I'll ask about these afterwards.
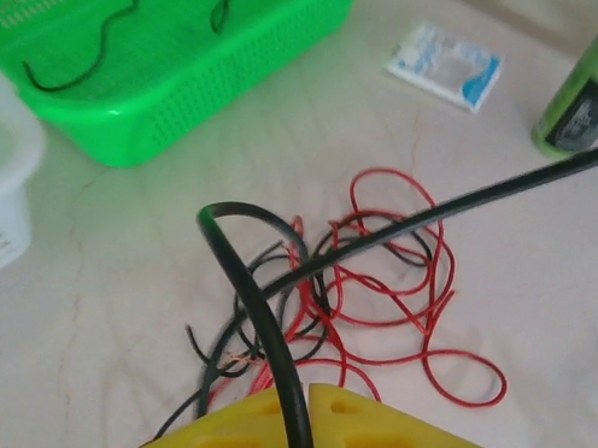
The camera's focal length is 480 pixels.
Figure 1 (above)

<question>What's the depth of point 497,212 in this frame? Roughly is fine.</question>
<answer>38 cm</answer>
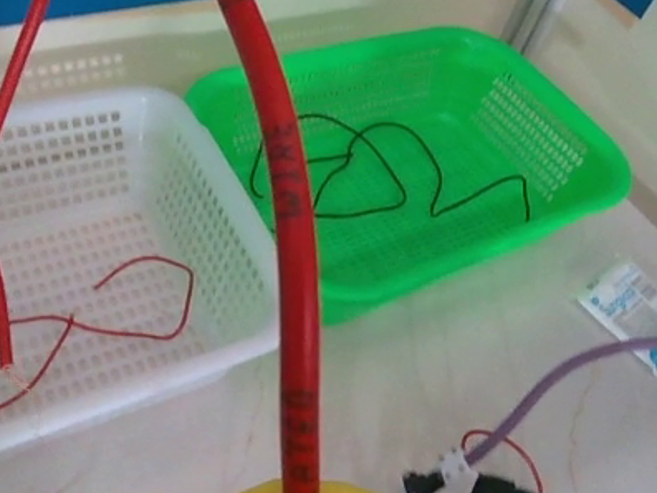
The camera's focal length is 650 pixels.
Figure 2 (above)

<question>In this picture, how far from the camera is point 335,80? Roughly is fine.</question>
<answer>65 cm</answer>
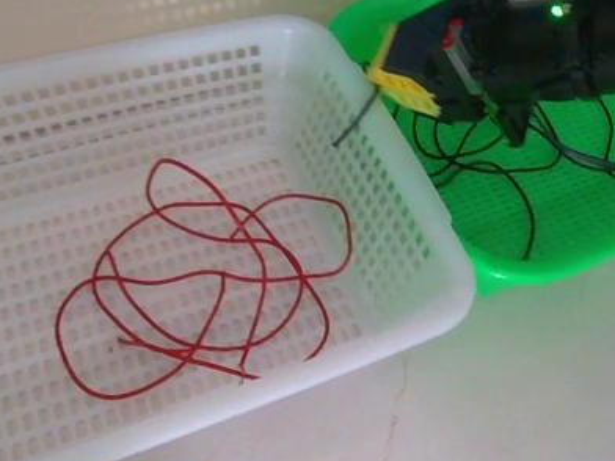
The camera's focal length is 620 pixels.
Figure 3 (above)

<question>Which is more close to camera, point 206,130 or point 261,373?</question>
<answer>point 261,373</answer>
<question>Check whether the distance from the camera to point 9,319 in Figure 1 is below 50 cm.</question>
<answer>yes</answer>
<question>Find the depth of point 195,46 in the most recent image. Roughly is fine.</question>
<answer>44 cm</answer>
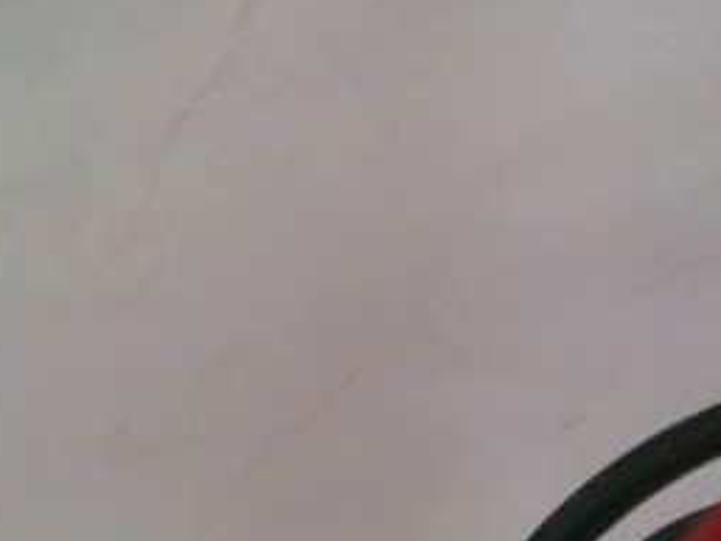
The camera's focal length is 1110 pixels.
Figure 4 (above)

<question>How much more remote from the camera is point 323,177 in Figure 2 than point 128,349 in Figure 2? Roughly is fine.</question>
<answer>16 cm</answer>
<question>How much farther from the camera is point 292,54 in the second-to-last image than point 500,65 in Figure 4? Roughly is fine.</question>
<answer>25 cm</answer>
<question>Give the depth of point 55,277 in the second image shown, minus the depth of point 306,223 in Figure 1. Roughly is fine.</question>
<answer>15 cm</answer>
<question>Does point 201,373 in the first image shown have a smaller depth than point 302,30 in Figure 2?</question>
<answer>yes</answer>
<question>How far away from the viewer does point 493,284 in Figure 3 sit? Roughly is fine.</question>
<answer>42 cm</answer>
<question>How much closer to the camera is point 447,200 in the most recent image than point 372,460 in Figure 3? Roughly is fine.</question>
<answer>18 cm</answer>
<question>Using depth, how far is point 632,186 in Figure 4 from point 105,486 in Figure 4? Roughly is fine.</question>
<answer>12 cm</answer>
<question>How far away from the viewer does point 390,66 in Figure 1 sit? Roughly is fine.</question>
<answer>46 cm</answer>
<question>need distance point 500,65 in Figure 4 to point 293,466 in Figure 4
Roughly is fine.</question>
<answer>9 cm</answer>
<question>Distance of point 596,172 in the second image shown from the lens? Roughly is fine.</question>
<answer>63 cm</answer>
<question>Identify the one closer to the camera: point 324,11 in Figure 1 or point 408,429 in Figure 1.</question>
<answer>point 408,429 in Figure 1</answer>
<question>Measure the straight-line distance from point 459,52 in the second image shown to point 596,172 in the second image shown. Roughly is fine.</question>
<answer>19 cm</answer>
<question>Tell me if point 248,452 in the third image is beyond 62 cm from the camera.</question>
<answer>no</answer>
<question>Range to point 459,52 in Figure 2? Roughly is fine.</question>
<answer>71 cm</answer>
